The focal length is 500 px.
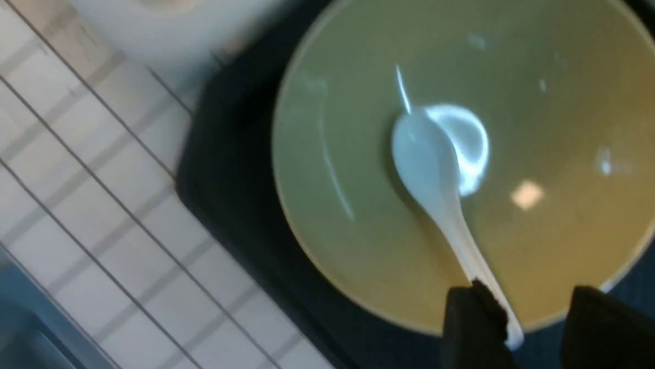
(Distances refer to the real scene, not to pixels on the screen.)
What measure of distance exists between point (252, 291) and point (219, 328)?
0.108 feet

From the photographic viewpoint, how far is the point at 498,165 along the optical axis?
0.315m

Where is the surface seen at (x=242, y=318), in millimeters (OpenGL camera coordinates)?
(-57, -90, -335)

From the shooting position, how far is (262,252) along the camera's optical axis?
332 millimetres

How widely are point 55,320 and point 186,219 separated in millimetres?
108

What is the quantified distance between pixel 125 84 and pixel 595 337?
30.9 cm

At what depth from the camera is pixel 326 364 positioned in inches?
13.36

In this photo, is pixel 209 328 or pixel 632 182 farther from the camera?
pixel 209 328

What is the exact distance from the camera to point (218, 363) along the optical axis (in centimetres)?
33.5

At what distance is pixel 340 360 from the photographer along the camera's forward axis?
0.336 m

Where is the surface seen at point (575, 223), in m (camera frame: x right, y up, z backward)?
(0.140, -0.022, -0.282)

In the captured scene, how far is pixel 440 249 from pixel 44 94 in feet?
0.890

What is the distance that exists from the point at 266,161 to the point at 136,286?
0.119 metres

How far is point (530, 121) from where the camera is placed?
30.2 centimetres

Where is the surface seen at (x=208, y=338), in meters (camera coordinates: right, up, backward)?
(-0.079, -0.103, -0.334)

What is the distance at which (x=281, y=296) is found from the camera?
0.333 m

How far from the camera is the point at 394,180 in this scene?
0.314m

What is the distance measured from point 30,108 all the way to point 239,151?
13.8 centimetres

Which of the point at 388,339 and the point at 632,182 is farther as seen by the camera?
the point at 388,339

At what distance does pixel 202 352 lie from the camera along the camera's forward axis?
0.334 meters
